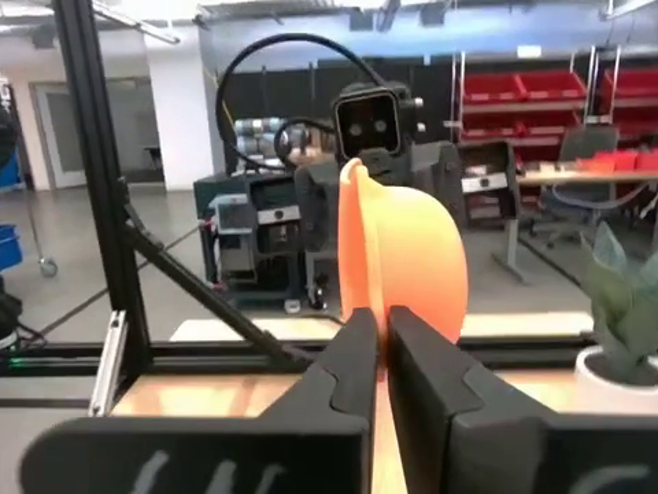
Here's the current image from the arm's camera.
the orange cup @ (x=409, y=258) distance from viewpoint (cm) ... 12
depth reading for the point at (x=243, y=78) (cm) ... 407
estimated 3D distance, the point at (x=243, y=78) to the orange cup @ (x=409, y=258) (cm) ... 432
